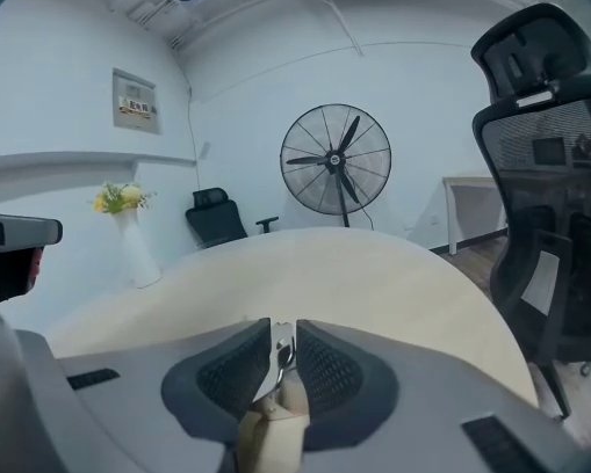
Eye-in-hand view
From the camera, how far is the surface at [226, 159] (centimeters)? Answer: Close to 166.0 centimeters.
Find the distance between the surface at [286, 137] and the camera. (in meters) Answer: Estimated at 1.209 meters.
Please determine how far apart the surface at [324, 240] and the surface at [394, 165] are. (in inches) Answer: I get 56.7 inches.
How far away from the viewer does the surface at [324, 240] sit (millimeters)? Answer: Estimated at 528 millimeters.
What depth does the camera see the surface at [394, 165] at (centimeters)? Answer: It's 147.7 centimeters away.
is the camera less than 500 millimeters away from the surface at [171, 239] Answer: No.
